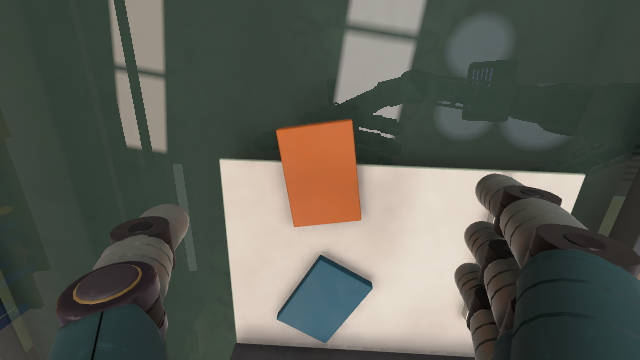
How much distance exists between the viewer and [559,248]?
0.092m

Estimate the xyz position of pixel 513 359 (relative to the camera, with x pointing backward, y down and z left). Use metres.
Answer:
(-0.065, 0.044, -0.048)

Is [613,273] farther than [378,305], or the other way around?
[378,305]

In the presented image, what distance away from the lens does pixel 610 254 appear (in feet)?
0.291

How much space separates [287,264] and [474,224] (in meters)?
0.268

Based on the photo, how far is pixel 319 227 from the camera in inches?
14.37

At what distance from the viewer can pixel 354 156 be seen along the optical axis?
1.037ft

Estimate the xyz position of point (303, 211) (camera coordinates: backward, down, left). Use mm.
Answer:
(-342, 41, 21)

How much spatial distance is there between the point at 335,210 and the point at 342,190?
0.029m

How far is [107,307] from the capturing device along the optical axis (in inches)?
4.03

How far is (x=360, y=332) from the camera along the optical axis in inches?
16.72

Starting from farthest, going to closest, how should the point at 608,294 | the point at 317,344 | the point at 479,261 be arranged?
the point at 317,344 > the point at 479,261 > the point at 608,294

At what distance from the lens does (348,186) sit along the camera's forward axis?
1.078 feet

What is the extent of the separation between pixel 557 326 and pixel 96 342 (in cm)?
13.4

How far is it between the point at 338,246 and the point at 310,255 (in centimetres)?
4.3

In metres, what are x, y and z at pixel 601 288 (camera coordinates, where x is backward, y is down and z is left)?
(-0.072, 0.030, -0.077)

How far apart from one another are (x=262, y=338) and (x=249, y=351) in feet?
0.085

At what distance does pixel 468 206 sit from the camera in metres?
0.346

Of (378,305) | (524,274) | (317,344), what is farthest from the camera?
(317,344)

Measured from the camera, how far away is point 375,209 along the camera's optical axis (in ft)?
1.157

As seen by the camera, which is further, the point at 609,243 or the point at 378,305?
the point at 378,305

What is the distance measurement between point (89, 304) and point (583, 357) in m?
0.152
